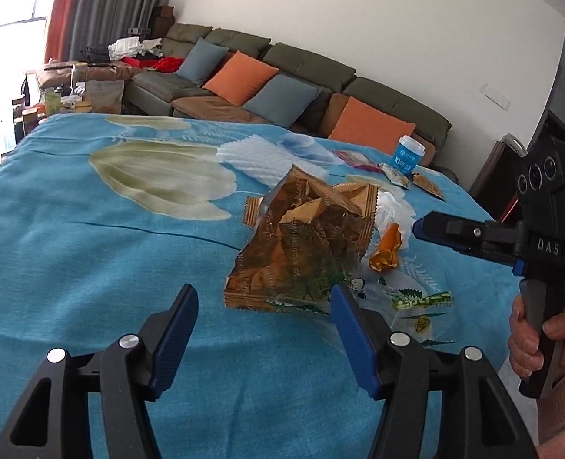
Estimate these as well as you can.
the surface at (x=335, y=206) or the surface at (x=233, y=193) in front: The surface at (x=335, y=206).
the surface at (x=254, y=195) or the surface at (x=439, y=158) in front: The surface at (x=254, y=195).
the surface at (x=325, y=284) or the surface at (x=391, y=181) in front: The surface at (x=325, y=284).
estimated depth of the surface at (x=453, y=48): 1.189 m.
dist the surface at (x=439, y=158) to the surface at (x=254, y=195): 1.729 m.
real distance the surface at (x=335, y=206) to the surface at (x=325, y=284): 0.052 m.
